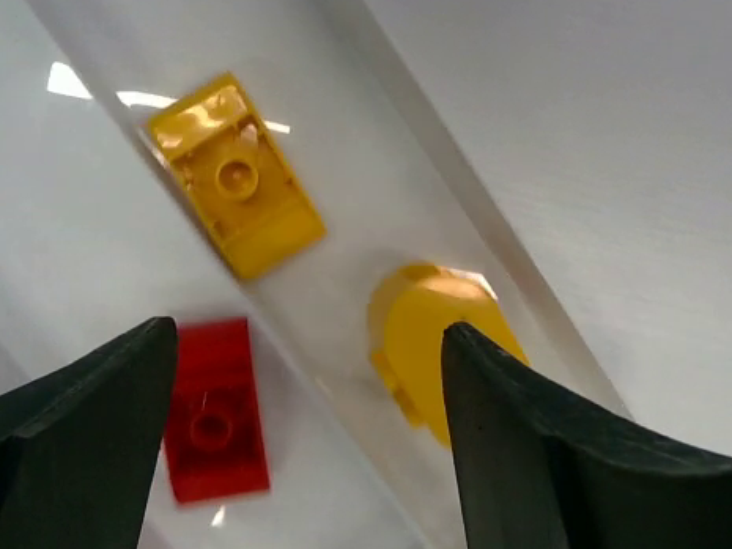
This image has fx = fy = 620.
In this image, the depth of the tray at (x=3, y=175) is roughly 0.184 m.
Ranking pixel (x=315, y=99) and pixel (x=717, y=356) by depth, the farther comes out as pixel (x=717, y=356).
From where the picture was taken, pixel (x=207, y=233) is about 0.195 m away.
Of the two, pixel (x=504, y=548) and pixel (x=13, y=307), the one nearest the camera is pixel (x=504, y=548).
